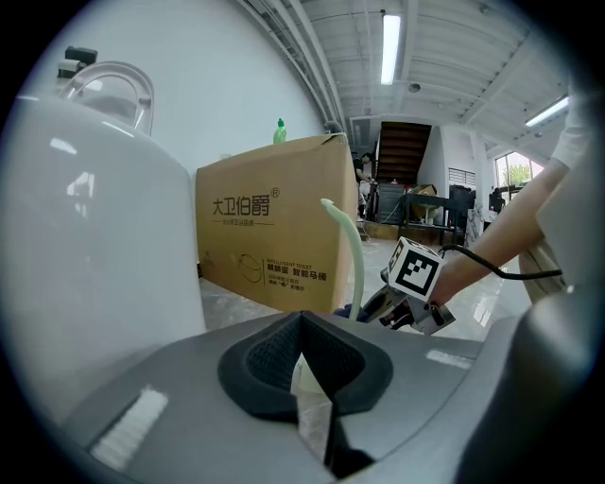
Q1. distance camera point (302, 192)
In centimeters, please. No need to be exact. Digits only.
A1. 44

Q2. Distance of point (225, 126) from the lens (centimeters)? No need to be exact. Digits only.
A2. 75

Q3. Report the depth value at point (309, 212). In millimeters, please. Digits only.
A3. 443

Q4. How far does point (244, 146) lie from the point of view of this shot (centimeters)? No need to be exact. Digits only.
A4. 96

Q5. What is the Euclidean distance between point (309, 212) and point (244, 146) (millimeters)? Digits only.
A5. 951

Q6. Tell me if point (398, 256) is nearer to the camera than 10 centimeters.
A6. no

